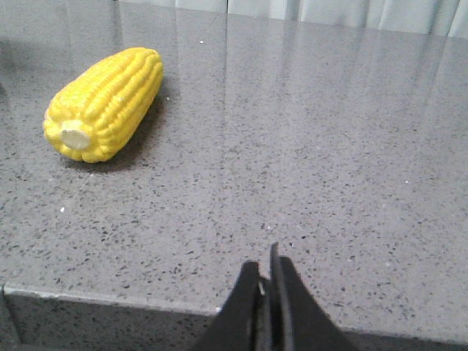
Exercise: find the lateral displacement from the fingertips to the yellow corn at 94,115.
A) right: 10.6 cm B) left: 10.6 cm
B
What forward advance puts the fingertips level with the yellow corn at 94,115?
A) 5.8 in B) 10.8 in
A
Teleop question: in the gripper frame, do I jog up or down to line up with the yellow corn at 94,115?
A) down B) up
B
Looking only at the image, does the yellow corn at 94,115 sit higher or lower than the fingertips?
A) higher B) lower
A
